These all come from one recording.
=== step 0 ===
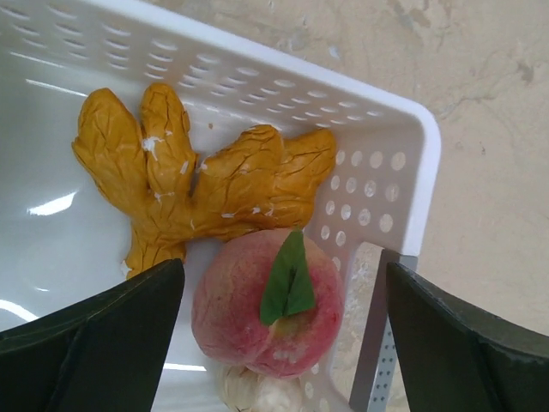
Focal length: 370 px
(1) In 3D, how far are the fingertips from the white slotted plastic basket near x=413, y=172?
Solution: about 7.2 centimeters
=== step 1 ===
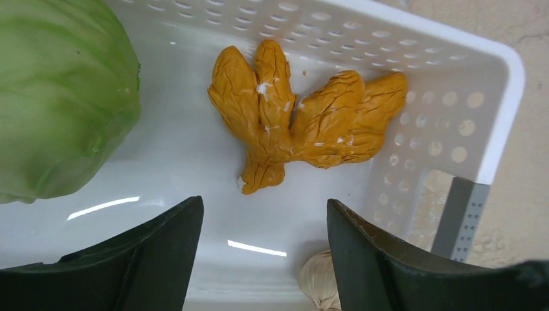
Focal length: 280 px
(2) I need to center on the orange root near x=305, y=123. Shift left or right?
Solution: right
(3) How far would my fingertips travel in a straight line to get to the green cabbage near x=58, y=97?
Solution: about 9.7 centimeters
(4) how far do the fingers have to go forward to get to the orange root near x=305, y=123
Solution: about 5.3 centimeters
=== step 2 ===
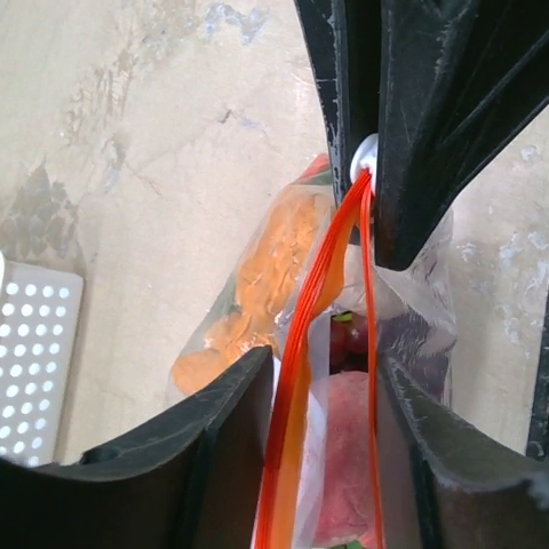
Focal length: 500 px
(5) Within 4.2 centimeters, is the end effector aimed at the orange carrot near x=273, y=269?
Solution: no
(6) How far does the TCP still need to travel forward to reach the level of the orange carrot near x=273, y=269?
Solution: about 8.1 centimeters
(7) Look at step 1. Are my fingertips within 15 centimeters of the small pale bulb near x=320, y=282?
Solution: yes
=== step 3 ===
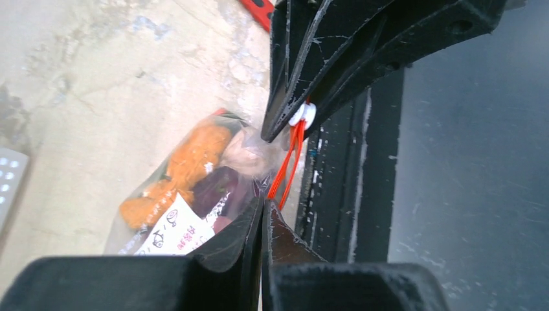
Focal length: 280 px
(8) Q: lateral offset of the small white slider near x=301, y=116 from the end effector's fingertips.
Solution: right by 2.0 centimeters
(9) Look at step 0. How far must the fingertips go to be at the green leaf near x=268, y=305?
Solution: about 1.6 centimeters
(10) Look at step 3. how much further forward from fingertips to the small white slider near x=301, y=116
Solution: about 3.5 centimeters
